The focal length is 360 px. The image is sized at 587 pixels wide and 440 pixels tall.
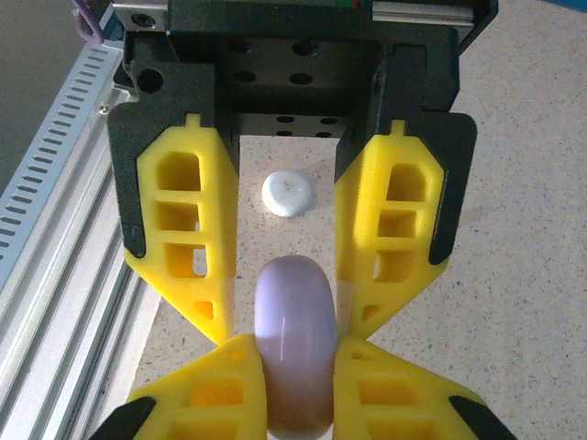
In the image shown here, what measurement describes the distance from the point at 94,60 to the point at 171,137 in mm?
400

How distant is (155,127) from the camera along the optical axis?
0.279ft

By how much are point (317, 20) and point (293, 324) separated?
0.07 m

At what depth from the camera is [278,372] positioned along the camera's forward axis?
75 millimetres

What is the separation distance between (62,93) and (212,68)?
0.38 m

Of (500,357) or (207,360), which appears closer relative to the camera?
(207,360)

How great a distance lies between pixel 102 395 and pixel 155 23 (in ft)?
1.00

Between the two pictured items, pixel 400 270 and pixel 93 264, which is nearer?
pixel 400 270

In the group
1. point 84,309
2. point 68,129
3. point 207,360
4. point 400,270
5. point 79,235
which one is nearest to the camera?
point 207,360

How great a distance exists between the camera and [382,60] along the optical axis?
0.283 feet

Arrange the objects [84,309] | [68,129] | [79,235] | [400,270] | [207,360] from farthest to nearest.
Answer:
[68,129], [79,235], [84,309], [400,270], [207,360]

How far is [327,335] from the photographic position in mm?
82

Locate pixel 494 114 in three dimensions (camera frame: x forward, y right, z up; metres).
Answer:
(0.444, 0.250, 0.137)

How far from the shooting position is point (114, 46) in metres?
0.40

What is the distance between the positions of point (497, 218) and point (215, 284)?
388 mm

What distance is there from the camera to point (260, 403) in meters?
0.06

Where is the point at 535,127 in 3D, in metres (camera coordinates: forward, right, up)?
(0.446, 0.301, 0.120)

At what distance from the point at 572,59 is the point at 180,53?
2.003 ft

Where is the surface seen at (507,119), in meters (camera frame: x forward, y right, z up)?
(0.444, 0.265, 0.130)

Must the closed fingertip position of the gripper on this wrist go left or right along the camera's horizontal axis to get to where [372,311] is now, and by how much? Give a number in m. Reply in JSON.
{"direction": "right", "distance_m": 0.020}

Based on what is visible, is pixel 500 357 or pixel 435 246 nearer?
pixel 435 246

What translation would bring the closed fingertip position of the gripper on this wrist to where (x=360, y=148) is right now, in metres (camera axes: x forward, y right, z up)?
(0.002, 0.016, 0.054)

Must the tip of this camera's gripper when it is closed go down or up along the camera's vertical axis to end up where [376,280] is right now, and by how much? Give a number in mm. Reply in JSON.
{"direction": "up", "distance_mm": 19}

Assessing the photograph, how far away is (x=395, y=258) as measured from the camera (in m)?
0.10

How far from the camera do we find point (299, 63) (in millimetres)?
93

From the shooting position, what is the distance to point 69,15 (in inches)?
16.24

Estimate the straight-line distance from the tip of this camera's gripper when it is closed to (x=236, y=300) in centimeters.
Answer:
25.5
